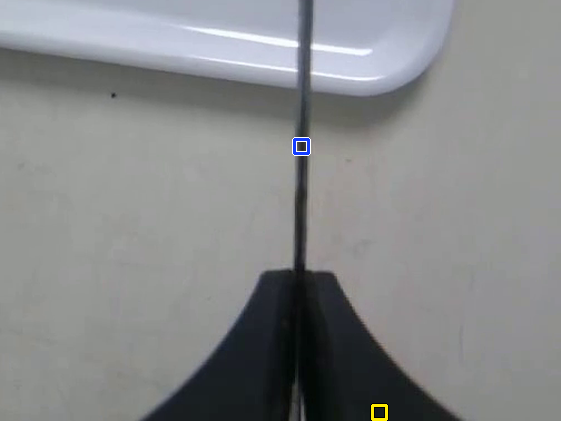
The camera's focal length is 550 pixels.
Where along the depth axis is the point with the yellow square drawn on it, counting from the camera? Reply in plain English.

The distance from the camera to the point with the yellow square drawn on it is 0.070 meters.

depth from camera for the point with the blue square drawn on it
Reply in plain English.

The point with the blue square drawn on it lies at roughly 0.208 meters from the camera.

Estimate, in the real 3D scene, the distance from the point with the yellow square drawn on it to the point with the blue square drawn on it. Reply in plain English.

The point with the yellow square drawn on it and the point with the blue square drawn on it sit about 0.147 meters from each other.

